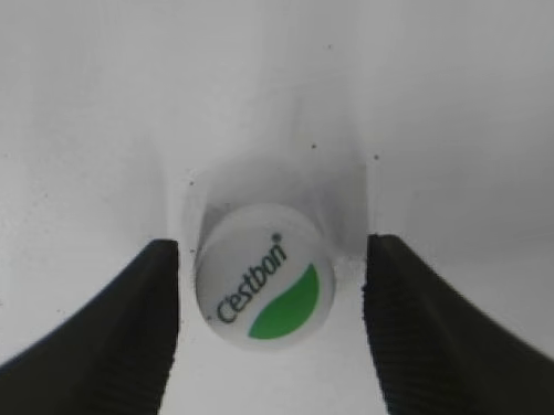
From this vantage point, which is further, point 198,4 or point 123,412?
point 198,4

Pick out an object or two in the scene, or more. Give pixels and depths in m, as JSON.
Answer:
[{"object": "cap", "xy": [264, 288], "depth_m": 0.112}]

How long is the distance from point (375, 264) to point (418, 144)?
2.8 centimetres

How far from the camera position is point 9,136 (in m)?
0.117

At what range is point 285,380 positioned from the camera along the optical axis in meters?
0.134

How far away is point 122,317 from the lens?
0.087 m

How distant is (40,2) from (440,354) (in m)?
0.099

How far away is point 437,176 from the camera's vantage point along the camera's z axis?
0.388 feet

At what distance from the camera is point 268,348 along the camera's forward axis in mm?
116

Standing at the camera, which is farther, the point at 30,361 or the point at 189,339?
the point at 189,339

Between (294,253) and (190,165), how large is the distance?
0.099 feet

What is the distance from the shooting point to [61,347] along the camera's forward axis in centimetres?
7.9

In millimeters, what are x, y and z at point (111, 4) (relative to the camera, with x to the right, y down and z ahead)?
(-34, -41, 109)

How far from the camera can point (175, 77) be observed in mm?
113

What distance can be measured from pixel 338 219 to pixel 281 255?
18mm

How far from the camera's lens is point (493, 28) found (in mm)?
109

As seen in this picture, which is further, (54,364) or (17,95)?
(17,95)

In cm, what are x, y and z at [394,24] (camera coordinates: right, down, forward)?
(2.4, -3.8, 10.9)
